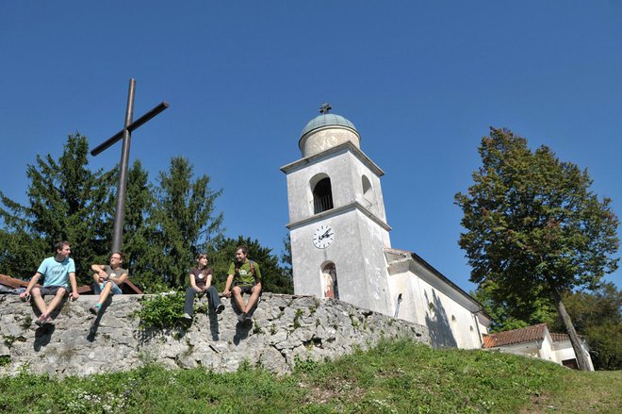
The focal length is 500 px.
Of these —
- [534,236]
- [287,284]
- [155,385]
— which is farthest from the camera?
[287,284]

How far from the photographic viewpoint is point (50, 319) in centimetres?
898

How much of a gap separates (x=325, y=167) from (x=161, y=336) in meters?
16.0

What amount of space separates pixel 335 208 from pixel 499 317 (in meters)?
30.6

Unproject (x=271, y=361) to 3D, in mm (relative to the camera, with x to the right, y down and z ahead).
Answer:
(-785, 3101, 10117)

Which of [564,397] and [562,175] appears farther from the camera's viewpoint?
[562,175]

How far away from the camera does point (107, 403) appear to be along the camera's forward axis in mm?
7754

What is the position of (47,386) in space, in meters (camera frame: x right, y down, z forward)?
(-4.28, 2.91, 8.20)

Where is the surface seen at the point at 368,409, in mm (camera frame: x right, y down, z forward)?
(970, 3390, 8438)

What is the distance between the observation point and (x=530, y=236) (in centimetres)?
1848

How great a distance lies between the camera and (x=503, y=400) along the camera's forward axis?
9.62 meters

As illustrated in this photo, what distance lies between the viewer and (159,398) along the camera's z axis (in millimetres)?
8000

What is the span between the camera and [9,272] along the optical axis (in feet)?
66.5

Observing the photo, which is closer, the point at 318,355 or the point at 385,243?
the point at 318,355

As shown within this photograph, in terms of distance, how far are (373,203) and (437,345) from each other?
728 centimetres

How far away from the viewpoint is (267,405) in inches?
326

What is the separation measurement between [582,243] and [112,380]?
16308 millimetres

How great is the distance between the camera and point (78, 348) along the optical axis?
29.8 ft

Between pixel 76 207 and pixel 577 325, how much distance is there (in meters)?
36.4

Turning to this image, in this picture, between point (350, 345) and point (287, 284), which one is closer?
point (350, 345)

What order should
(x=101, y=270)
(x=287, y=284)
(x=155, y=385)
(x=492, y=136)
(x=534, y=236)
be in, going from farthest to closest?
1. (x=287, y=284)
2. (x=492, y=136)
3. (x=534, y=236)
4. (x=101, y=270)
5. (x=155, y=385)

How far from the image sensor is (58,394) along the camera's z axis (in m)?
7.80

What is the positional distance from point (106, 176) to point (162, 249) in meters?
4.18
